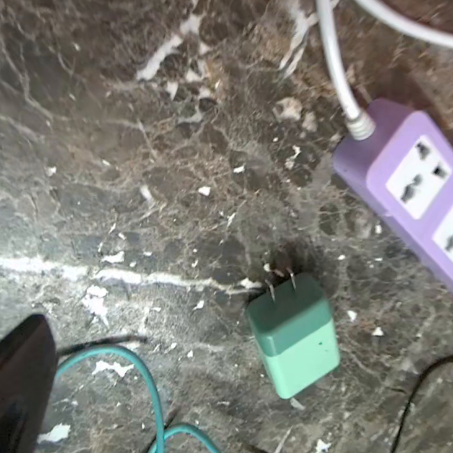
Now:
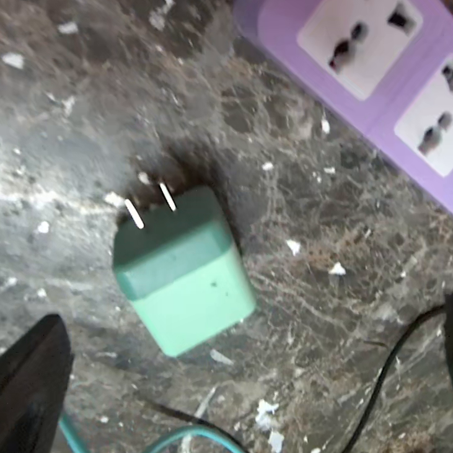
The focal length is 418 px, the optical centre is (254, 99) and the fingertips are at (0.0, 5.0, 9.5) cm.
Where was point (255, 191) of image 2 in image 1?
[332, 275]
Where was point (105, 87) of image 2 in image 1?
[253, 206]
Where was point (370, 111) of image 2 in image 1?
[420, 227]
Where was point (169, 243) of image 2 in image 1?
[299, 313]
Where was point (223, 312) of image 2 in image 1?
[322, 364]
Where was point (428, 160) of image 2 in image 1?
[450, 256]
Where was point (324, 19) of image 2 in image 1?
[400, 174]
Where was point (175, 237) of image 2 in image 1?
[303, 309]
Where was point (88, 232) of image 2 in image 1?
[227, 307]
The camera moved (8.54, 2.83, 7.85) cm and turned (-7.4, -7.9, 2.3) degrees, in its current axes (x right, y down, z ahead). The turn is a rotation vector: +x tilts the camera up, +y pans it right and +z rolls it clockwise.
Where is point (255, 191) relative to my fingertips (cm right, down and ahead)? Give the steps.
In image 1: (332, 275)
Lens distortion: small
With the camera's turn undone = (332, 275) rotated by (7.4, 7.9, -2.3) degrees = (395, 215)
Disparity in x = 395 − 255 = 140 px
Pixels from centre = 395 − 254 = 141 px
Depth = (focal length × move right − pixels from centre × move ahead) / disparity = (418 × 8.54 − 141 × 7.85) / 140 = (3569.72 − 1106.85) / 140 = 2462.87 / 140 = 17.6 cm
Right of the camera ≈ 0.0 cm
Down from the camera ≈ 3.6 cm
Offset = (right, down, depth) − fingertips = (0.0, 3.6, 17.6) − (0.0, 5.0, 9.5) = (0.0, -1.4, 8.1) cm
Between the fingers? no
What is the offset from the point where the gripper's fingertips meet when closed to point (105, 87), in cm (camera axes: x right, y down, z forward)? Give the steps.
In image 1: (253, 206)
Lens distortion: small
With the camera's turn undone = (253, 206) rotated by (7.4, 7.9, -2.3) degrees = (314, 150)
Disparity in x = 314 − 105 = 209 px
Pixels from centre = 314 − 254 = 60 px
Depth = (focal length × move right − pixels from centre × move ahead) / disparity = (418 × 8.54 − 60 × 7.85) / 209 = (3569.72 − 471) / 209 = 3098.72 / 209 = 14.8 cm
Right of the camera = (x − centre x) × depth / focal length = (105 − 254) × 14.8 / 418 = -5.3 cm
Down from the camera = (y − centre y) × depth / focal length = (87 − 99) × 14.8 / 418 = -0.4 cm
Offset = (right, down, depth) − fingertips = (-5.3, -0.4, 14.8) − (0.0, 5.0, 9.5) = (-5.3, -5.4, 5.3) cm
Between the fingers? no
